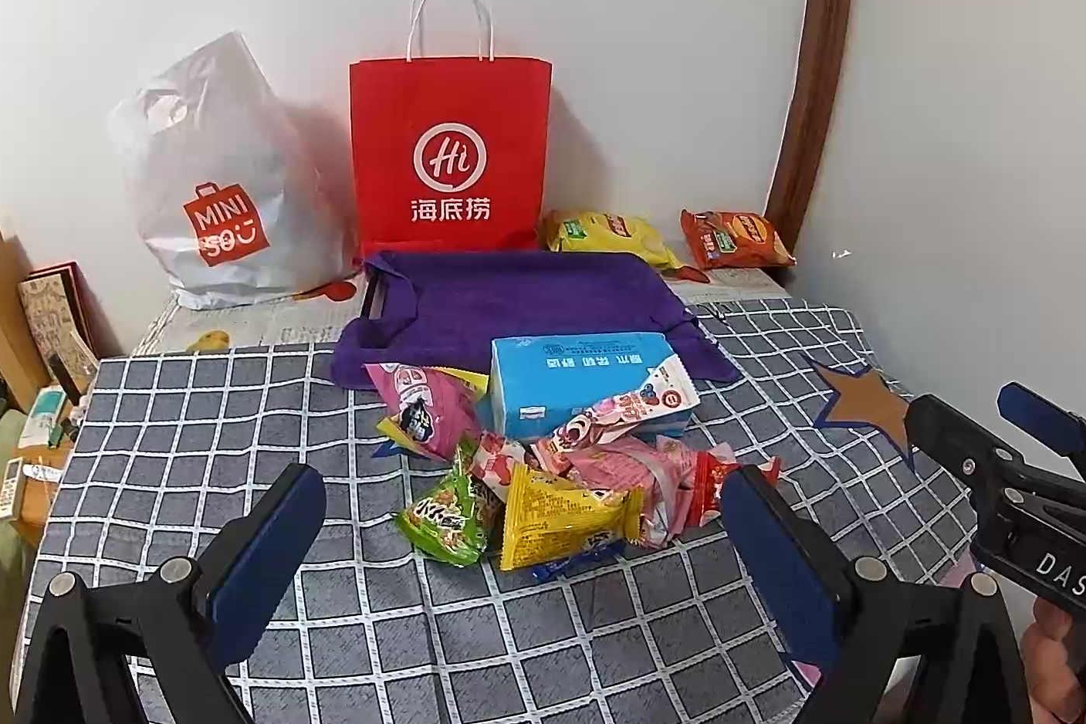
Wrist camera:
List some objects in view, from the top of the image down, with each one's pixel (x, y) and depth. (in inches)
1. white plastic bag: [223, 188], 16.8 in
2. yellow snack bag: [578, 231], 25.0 in
3. orange chip bag: [715, 239], 27.2 in
4. purple towel: [448, 309], 20.9 in
5. blue tissue box: [537, 384], 13.9 in
6. red snack packet: [433, 408], 12.7 in
7. red snack packet: [495, 461], 12.0 in
8. red snack packet: [711, 474], 12.5 in
9. pink candy bag: [665, 478], 11.4 in
10. yellow snack bag: [549, 517], 10.1 in
11. green candy bag: [453, 524], 10.9 in

